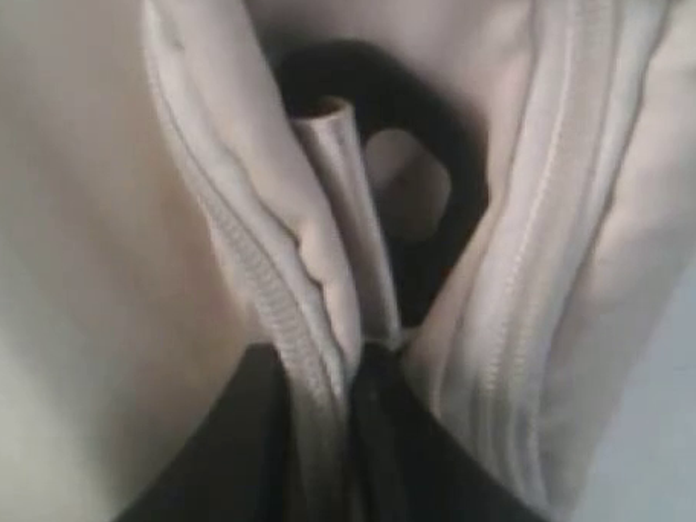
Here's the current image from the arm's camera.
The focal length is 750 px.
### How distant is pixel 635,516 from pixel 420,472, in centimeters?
about 23.4 cm

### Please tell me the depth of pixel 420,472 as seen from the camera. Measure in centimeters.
about 8.4 cm

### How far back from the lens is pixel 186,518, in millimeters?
about 75 mm

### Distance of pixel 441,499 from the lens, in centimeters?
about 7.9 cm

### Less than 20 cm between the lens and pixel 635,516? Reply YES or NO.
NO

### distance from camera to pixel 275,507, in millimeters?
about 94 mm

